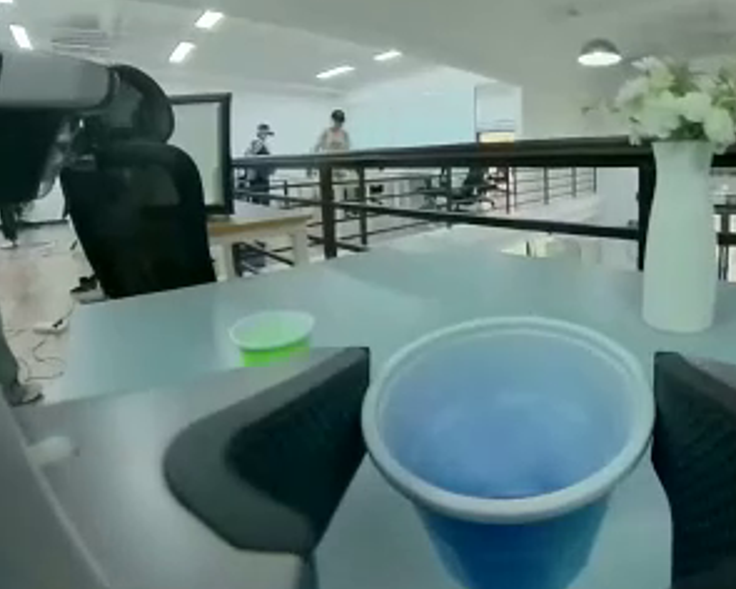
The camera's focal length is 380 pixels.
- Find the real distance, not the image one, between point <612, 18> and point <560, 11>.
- 0.9 m
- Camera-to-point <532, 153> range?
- 0.9 m
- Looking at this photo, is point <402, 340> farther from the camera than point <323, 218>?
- No
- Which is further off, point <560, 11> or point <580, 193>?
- Point <580, 193>
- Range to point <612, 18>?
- 3.7 m
